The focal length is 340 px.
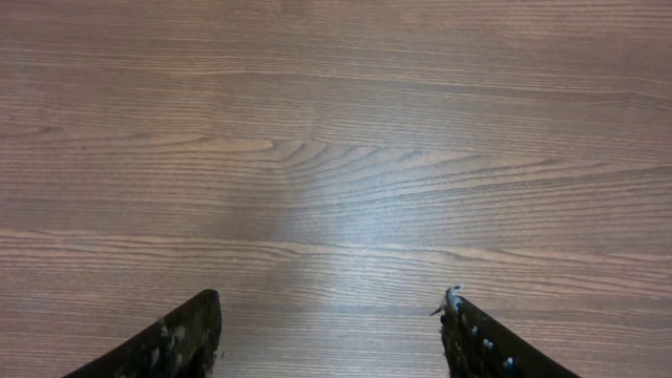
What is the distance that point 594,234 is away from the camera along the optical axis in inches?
17.25

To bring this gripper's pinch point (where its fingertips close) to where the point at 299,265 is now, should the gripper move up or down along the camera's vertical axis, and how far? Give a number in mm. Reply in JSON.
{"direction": "down", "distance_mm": 55}

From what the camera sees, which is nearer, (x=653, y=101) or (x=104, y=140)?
(x=104, y=140)

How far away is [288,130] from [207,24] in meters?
0.177

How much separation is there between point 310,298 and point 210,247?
0.131 metres

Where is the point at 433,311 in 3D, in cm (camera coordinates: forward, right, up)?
(40.7, 11.4, -14.5)

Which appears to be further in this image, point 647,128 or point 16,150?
point 647,128

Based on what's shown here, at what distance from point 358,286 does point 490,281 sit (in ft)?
0.540

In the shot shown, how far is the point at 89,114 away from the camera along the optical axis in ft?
1.337

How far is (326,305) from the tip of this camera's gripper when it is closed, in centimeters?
31.9

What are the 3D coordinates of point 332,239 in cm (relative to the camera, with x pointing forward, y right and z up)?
(40.9, -0.7, -6.0)

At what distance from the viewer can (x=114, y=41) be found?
42.4cm

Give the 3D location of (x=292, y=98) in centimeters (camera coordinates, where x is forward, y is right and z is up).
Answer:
(43.2, -5.7, 11.6)

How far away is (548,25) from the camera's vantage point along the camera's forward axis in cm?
47.9

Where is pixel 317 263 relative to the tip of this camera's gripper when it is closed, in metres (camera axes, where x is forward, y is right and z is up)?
(0.309, -0.023, -0.052)

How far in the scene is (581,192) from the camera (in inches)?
17.52

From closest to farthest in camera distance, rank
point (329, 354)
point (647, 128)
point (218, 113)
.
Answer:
point (329, 354), point (218, 113), point (647, 128)

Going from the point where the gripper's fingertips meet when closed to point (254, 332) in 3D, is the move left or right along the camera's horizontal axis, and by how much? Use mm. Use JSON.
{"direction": "left", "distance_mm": 94}

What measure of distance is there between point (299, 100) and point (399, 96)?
129 mm

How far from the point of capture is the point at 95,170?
1.307ft

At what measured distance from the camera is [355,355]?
1.287ft

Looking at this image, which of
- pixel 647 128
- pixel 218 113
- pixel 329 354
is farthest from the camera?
pixel 647 128

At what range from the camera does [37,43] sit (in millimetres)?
415

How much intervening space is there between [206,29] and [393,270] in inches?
15.15

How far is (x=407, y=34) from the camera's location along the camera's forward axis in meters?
0.459

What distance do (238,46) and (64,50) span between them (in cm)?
21.2
